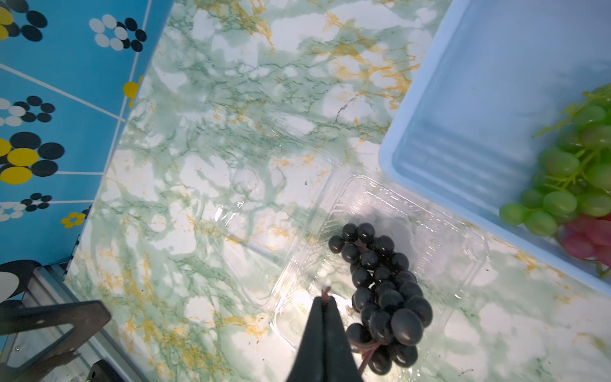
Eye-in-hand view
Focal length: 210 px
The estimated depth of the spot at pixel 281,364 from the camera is 6 centimetres.
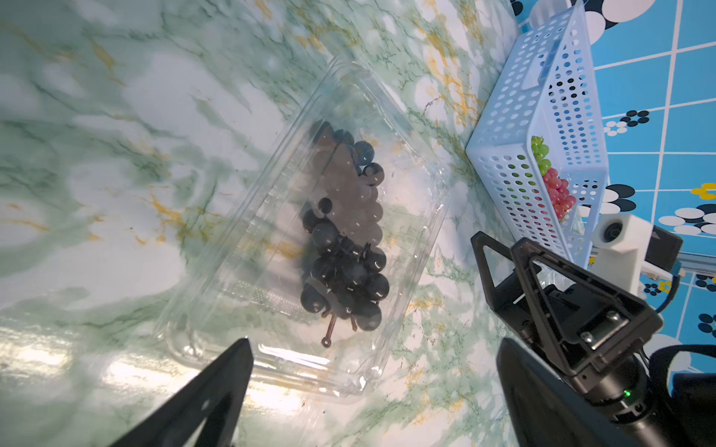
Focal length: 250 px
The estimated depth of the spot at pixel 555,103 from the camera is 46 centimetres.
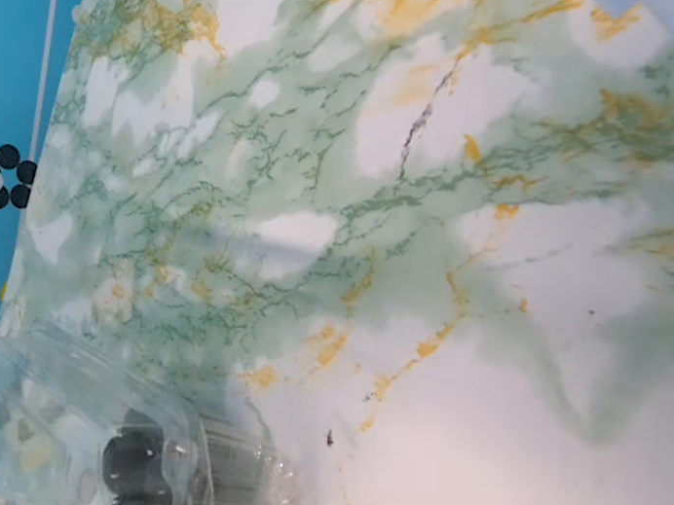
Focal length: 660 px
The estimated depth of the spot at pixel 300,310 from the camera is 22 centimetres.
